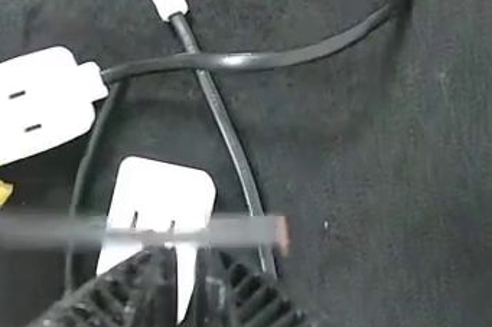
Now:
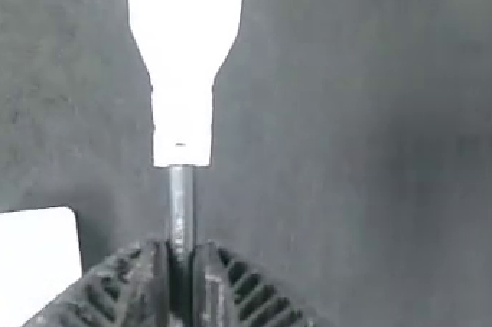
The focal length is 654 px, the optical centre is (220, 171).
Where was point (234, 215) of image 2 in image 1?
[368, 228]
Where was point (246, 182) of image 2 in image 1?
[388, 200]
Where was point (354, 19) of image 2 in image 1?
out of view
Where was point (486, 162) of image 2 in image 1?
out of view
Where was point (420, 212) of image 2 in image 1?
out of view
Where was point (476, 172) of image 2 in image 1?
out of view
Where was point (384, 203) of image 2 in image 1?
out of view
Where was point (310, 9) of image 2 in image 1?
out of view
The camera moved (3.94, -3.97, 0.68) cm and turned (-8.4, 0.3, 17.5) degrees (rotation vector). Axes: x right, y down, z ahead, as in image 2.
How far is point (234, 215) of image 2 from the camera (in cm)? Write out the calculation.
In image 1: (368, 228)
Lens distortion: small
Without the rotation = (368, 228) rotated by (8.4, -0.3, -17.5) degrees = (361, 87)
Parallax in y = 87 - 215 = -128 px
Pixels from centre = 87 - 171 = -84 px
Depth = (focal length * move down - pixels from centre * move ahead) / parallax = (654 * (-3.97) - (-84) * 0.68) / (-128) = (-2596.38 - (-57.12)) / (-128) = -2539.26 / (-128) = 19.8 cm
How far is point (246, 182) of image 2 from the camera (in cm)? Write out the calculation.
In image 1: (388, 200)
Lens distortion: small
Without the rotation = (388, 200) rotated by (8.4, -0.3, -17.5) degrees = (372, 53)
Parallax in y = 53 - 182 = -129 px
Pixels from centre = 53 - 171 = -118 px
Depth = (focal length * move down - pixels from centre * move ahead) / parallax = (654 * (-3.97) - (-118) * 0.68) / (-129) = (-2596.38 - (-80.24)) / (-129) = -2516.14 / (-129) = 19.5 cm
